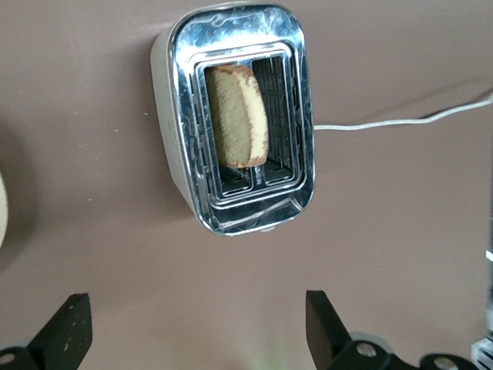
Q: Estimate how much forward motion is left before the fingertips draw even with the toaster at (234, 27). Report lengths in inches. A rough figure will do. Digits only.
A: 9
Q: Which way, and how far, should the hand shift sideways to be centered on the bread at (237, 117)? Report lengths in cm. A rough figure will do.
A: right: 3
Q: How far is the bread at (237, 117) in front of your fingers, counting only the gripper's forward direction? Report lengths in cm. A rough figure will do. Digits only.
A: 20
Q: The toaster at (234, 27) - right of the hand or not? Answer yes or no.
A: Yes.
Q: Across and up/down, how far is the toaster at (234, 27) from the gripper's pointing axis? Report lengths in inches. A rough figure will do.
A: right: 1; up: 7
